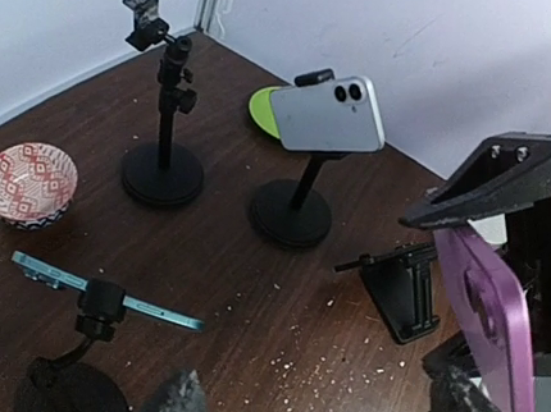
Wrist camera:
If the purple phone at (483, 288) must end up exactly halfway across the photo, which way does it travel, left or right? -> left
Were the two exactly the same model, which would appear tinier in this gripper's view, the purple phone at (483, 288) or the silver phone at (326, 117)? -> the silver phone
